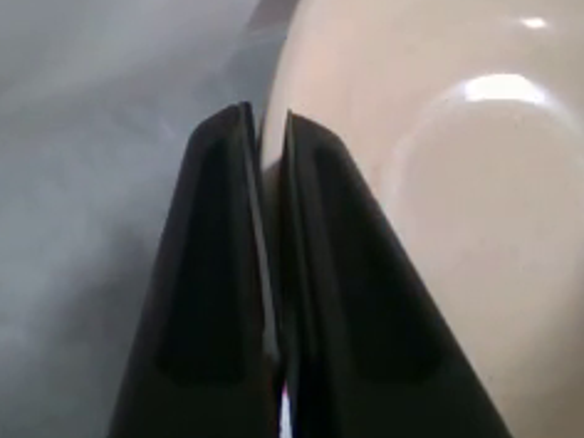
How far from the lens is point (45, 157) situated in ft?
2.389

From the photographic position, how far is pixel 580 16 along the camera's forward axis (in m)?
0.174

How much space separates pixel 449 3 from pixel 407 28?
0.011 m

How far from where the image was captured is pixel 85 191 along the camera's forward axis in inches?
28.80

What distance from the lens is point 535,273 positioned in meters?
0.182

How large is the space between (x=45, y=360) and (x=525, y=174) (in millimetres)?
623

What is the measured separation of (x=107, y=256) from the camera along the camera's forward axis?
73.5 cm

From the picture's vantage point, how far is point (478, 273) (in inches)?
7.01

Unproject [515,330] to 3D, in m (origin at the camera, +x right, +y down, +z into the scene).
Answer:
(0.047, 0.024, 0.179)

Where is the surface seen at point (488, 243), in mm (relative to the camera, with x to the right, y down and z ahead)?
(42, 5, 179)

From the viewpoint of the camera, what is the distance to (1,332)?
71.2 centimetres

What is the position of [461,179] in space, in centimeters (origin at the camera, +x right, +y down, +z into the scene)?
(3.6, -0.9, 17.7)

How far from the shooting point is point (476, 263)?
17.8 cm

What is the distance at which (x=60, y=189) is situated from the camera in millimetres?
727
